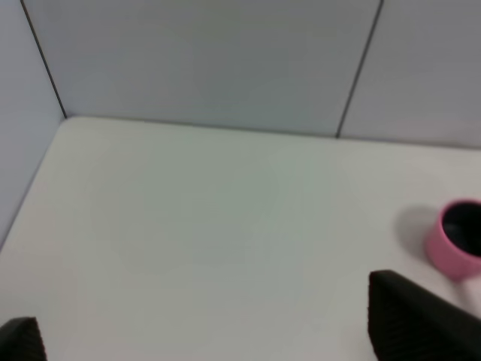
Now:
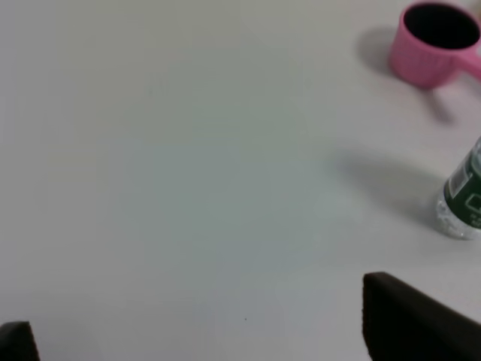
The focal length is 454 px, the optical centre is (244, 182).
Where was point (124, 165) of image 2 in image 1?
[145, 329]
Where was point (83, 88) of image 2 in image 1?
[117, 239]
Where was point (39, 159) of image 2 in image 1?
[70, 315]
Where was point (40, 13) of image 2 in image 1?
[88, 153]
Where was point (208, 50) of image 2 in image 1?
[234, 208]
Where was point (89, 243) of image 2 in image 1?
out of view
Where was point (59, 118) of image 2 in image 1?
[93, 270]
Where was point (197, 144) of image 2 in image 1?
[214, 312]
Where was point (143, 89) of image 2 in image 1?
[172, 245]
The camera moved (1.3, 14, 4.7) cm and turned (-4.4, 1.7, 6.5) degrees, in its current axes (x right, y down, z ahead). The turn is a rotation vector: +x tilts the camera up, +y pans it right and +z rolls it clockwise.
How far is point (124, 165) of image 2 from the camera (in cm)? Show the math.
Match in image 1: (145, 329)
Lens distortion: small
Corrected for the turn = (145, 329) rotated by (4.4, -1.7, -6.5) degrees = (148, 303)
Parallax in y = 303 - 165 = 138 px
Pixels from centre = 303 - 182 = 121 px
Depth = (focal length * move down - pixels from centre * move ahead) / parallax = (454 * 14 - 121 * 4.7) / 138 = (6356 - 568.7) / 138 = 5787.3 / 138 = 41.9 cm
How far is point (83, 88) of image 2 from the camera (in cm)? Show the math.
Match in image 1: (117, 239)
Lens distortion: small
Corrected for the turn = (117, 239) rotated by (4.4, -1.7, -6.5) degrees = (109, 219)
Parallax in y = 219 - 88 = 131 px
Pixels from centre = 219 - 182 = 37 px
Depth = (focal length * move down - pixels from centre * move ahead) / parallax = (454 * 14 - 37 * 4.7) / 131 = (6356 - 173.9) / 131 = 6182.1 / 131 = 47.2 cm
